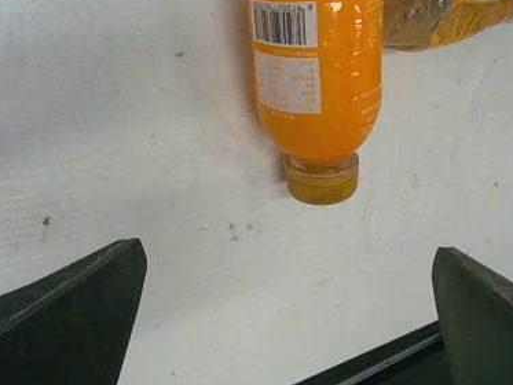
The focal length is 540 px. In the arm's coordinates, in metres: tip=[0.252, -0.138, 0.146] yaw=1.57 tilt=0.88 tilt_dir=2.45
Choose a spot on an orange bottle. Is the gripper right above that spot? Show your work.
Orange bottle: at (314, 10)
Going straight down, the gripper lands at: (121, 172)
Error right in the picture: about 0.065 m
Error up in the picture: about 0.072 m
Picture right, in the arm's axes = (cos(yaw), sin(yaw)) = (cos(1.57), sin(1.57)) = (0.001, 1.000)
Picture up, in the arm's axes = (-sin(yaw), cos(yaw)) = (-1.000, 0.001)
Move = error right * picture right + error up * picture up = 0.065 * (0.001, 1.000) + 0.072 * (-1.000, 0.001) = (-0.072, 0.065) m
Goal = tip + move = (0.252, -0.138) + (-0.072, 0.065) = (0.180, -0.073) m
Distance to move = sqrt((-0.072)^2 + 0.065^2) = 0.097 m
Lined up (within 0.02 m)? 0.097 >= 0.02, so no
